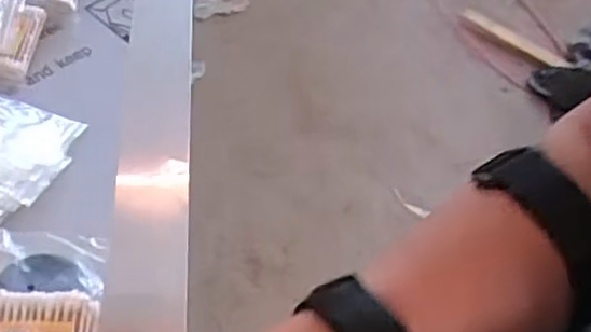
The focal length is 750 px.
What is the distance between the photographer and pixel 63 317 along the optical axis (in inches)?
14.18

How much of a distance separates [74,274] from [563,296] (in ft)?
0.749

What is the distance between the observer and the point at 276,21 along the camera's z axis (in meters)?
1.457

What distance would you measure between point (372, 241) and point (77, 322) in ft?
2.670

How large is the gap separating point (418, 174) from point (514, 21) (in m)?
0.464

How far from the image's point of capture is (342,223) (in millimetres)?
1154

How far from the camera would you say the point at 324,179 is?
1215 millimetres

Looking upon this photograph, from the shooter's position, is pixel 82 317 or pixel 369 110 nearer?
pixel 82 317

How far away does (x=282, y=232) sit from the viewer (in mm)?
1108

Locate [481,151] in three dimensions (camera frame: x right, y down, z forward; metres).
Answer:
(0.307, -0.024, 1.372)

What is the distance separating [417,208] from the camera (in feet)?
3.895

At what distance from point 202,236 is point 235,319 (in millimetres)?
125

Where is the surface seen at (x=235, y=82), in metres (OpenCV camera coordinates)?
(-0.104, -0.142, 1.287)

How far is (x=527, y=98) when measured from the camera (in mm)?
1423

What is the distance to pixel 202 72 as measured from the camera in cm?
125.9

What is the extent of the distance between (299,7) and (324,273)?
1.984 ft

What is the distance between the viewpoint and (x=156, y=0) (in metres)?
0.654

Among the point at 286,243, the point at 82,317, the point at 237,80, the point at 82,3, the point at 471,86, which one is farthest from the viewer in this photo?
the point at 471,86

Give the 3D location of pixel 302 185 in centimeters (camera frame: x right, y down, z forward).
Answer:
(0.7, 3.1, 118.5)

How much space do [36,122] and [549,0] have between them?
1372 millimetres

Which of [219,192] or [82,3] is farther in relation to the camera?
[219,192]

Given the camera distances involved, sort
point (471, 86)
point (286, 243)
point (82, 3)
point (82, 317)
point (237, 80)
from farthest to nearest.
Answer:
1. point (471, 86)
2. point (237, 80)
3. point (286, 243)
4. point (82, 3)
5. point (82, 317)

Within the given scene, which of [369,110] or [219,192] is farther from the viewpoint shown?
[369,110]
